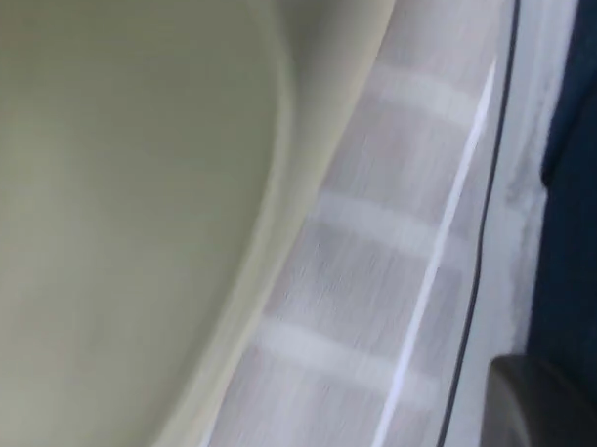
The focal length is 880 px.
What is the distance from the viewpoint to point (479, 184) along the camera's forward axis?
27.4 cm

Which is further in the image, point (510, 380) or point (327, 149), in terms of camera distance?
point (327, 149)

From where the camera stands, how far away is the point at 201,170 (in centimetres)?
25.2

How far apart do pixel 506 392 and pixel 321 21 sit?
5.50 inches

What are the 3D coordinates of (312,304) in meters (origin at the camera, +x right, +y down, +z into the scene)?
(0.004, 0.024, 0.267)

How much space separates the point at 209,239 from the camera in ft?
0.81

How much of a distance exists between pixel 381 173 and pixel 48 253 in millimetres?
102

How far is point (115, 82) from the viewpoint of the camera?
257 mm

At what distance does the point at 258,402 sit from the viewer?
0.26m

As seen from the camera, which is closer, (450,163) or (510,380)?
(510,380)

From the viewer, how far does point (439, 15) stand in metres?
0.28

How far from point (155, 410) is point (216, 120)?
8.3cm

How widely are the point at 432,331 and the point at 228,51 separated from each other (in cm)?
10.2

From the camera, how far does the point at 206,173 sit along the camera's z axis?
252 millimetres

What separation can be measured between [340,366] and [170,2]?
11.9 cm

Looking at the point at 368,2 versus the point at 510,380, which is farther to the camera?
the point at 368,2

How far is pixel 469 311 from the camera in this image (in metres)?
0.27

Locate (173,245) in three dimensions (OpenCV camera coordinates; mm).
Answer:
(-36, 6, 252)

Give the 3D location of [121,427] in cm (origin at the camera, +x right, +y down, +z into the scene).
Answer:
(-4.8, 5.6, 24.0)

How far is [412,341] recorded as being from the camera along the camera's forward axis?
26.9 cm

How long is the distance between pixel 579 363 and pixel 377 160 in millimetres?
170
